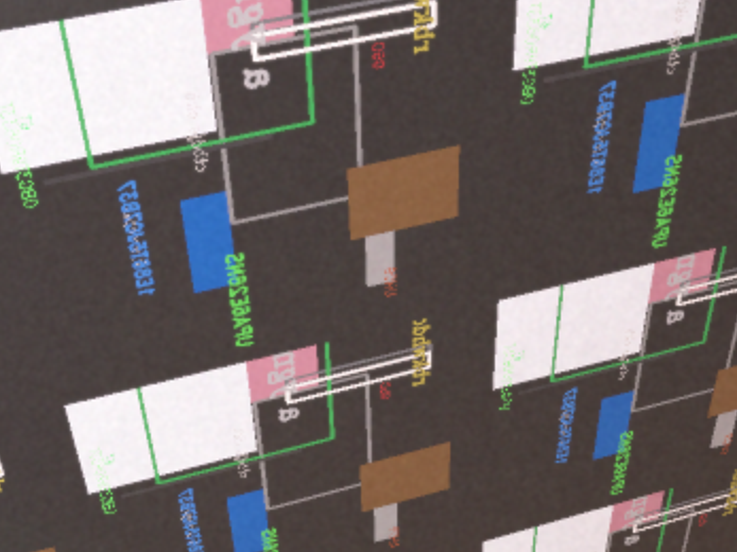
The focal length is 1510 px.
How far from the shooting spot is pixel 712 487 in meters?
0.431

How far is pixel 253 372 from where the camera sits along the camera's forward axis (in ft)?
1.100

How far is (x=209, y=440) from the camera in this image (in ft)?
1.139

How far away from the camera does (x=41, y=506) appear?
346 mm

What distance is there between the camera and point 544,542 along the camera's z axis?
42.4cm

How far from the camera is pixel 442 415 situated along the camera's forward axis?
367 millimetres

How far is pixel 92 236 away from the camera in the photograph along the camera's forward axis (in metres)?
0.294
